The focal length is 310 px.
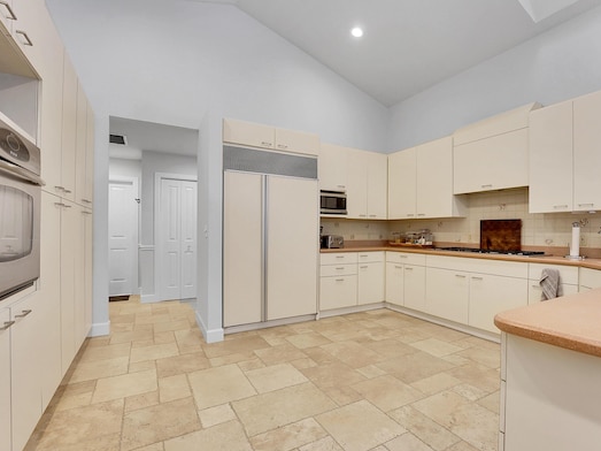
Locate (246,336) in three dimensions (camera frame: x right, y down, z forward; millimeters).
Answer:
(-554, 1163, 3319)

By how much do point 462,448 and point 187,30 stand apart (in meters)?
4.75

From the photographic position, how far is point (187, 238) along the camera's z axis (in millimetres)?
5388

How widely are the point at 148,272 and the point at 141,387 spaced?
3.07 meters

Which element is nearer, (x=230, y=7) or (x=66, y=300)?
(x=66, y=300)

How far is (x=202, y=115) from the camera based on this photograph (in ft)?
12.9

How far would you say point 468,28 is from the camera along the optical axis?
339 cm

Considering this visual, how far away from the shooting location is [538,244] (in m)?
3.18

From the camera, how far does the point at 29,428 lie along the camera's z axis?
5.00 ft

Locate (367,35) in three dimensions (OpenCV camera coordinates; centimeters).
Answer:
(86, -241, 392)

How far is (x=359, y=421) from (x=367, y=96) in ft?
15.5

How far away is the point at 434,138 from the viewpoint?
14.5 ft

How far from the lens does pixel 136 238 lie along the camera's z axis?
5.81 m

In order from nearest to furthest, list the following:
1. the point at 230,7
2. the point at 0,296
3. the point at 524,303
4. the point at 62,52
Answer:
the point at 0,296
the point at 62,52
the point at 524,303
the point at 230,7

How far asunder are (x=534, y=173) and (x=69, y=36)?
4951mm

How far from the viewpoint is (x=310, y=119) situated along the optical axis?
4.61m

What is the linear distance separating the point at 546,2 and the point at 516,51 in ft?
1.71

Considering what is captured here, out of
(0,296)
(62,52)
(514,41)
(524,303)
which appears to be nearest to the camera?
(0,296)

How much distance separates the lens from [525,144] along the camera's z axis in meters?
3.01

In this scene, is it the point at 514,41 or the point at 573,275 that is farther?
the point at 514,41

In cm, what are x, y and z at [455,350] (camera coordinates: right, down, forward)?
(145, 116, 281)

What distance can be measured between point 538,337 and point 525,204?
3.26 metres

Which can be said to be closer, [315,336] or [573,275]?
[573,275]
